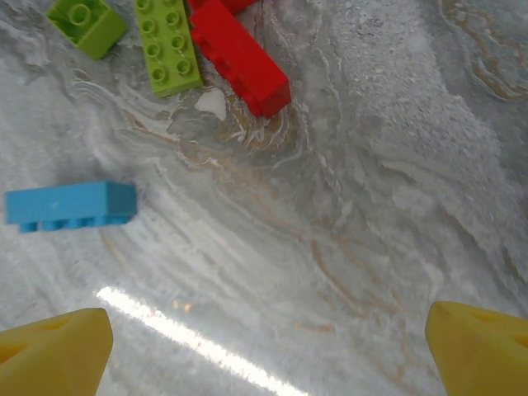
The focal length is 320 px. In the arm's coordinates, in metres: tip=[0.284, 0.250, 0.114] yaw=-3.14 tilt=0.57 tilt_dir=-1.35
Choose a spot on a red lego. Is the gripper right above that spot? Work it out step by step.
Red lego: at (257, 80)
Going straight down, the gripper lands at: (290, 276)
Offset right in the picture: about -0.012 m
Offset up in the picture: about 0.104 m
Picture right, in the arm's axes = (cos(yaw), sin(yaw)) = (cos(-3.14), sin(-3.14)) = (-1.000, -0.002)
Picture up, in the arm's axes = (-sin(yaw), cos(yaw)) = (0.002, -1.000)
Move = offset right * picture right + offset up * picture up = -0.012 * (-1.000, -0.002) + 0.104 * (0.002, -1.000) = (0.012, -0.104) m
Target = tip + move = (0.284, 0.250) + (0.012, -0.104) = (0.296, 0.146) m
Length of the move = sqrt(0.012^2 + (-0.104)^2) = 0.105 m
Lined up (within 0.02 m)? 0.105 >= 0.02, so no
